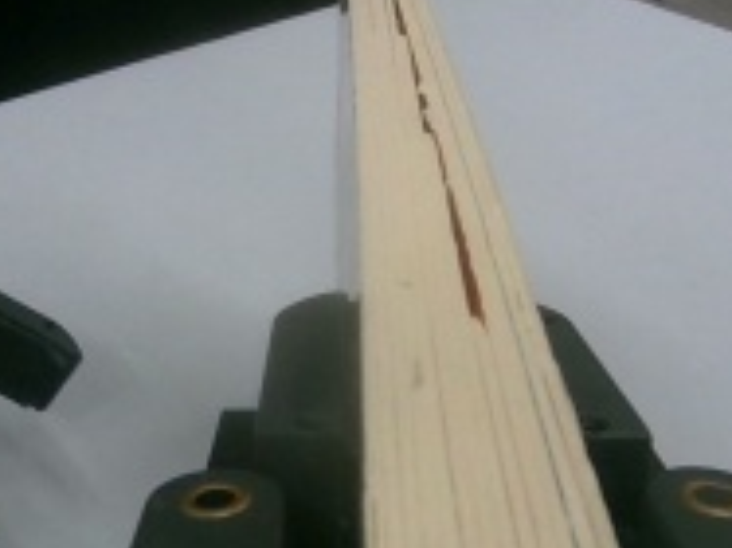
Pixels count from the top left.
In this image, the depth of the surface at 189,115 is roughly 37.7 centimetres.
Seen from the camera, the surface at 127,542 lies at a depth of 20.3 centimetres.
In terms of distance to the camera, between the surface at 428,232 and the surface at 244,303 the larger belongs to the surface at 244,303.
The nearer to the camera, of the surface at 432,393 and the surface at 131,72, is the surface at 432,393.
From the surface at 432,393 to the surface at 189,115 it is 32.9 centimetres.
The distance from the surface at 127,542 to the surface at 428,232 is 14.8 centimetres.
